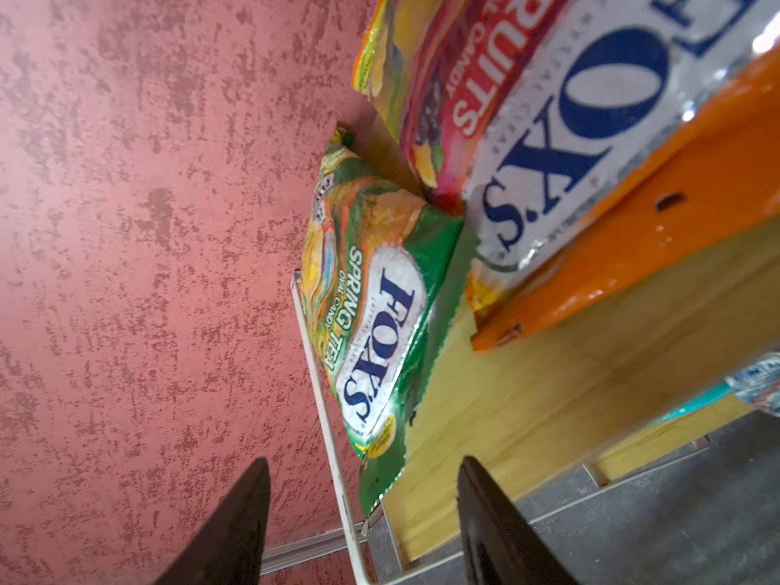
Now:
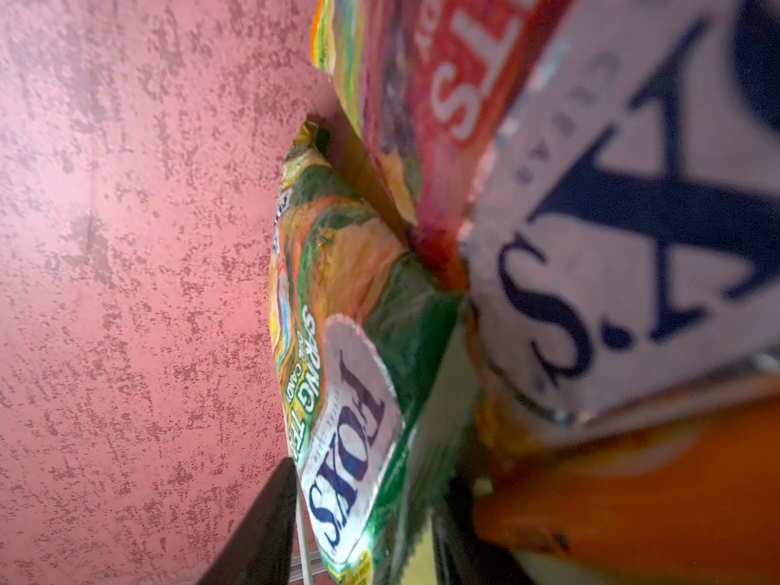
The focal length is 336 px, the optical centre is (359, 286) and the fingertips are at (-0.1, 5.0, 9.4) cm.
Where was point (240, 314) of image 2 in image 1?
[264, 283]
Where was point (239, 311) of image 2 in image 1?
[264, 280]
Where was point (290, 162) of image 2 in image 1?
[329, 155]
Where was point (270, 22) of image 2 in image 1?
[320, 54]
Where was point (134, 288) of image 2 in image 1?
[185, 252]
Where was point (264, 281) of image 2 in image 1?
[288, 254]
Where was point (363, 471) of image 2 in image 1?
[393, 350]
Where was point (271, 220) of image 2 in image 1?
[305, 201]
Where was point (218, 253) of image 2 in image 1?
[255, 228]
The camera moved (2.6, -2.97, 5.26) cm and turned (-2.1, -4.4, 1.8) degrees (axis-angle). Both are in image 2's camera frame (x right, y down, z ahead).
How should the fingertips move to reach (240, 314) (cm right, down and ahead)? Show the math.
Same point in image 1: (264, 283)
Lens distortion: small
Without the rotation = (264, 283) rotated by (2.1, 4.4, -1.8) degrees = (291, 273)
Parallax in x = 291 − 240 = 51 px
Pixels from centre = 291 − 359 = -68 px
Depth = (focal length × move right − pixels from centre × move ahead) / parallax = (336 × 2.6 − (-68) × 5.26) / 51 = (873.6 − (-357.68)) / 51 = 1231.28 / 51 = 24.1 cm
Right of the camera = (x − centre x) × depth / focal length = (240 − 359) × 24.1 / 336 = -8.5 cm
Down from the camera = (y − centre y) × depth / focal length = (314 − 286) × 24.1 / 336 = 2.0 cm
Offset = (right, down, depth) − fingertips = (-8.5, 2.0, 24.1) − (-0.1, 5.0, 9.4) = (-8.4, -3.0, 14.7) cm
Between the fingers? no
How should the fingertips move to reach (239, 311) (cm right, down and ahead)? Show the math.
Same point in image 1: (264, 280)
Lens distortion: small
Without the rotation = (264, 280) rotated by (2.1, 4.4, -1.8) degrees = (291, 270)
Parallax in x = 291 − 239 = 52 px
Pixels from centre = 291 − 359 = -68 px
Depth = (focal length × move right − pixels from centre × move ahead) / parallax = (336 × 2.6 − (-68) × 5.26) / 52 = (873.6 − (-357.68)) / 52 = 1231.28 / 52 = 23.7 cm
Right of the camera = (x − centre x) × depth / focal length = (239 − 359) × 23.7 / 336 = -8.5 cm
Down from the camera = (y − centre y) × depth / focal length = (311 − 286) × 23.7 / 336 = 1.8 cm
Offset = (right, down, depth) − fingertips = (-8.5, 1.8, 23.7) − (-0.1, 5.0, 9.4) = (-8.4, -3.2, 14.3) cm
Between the fingers? no
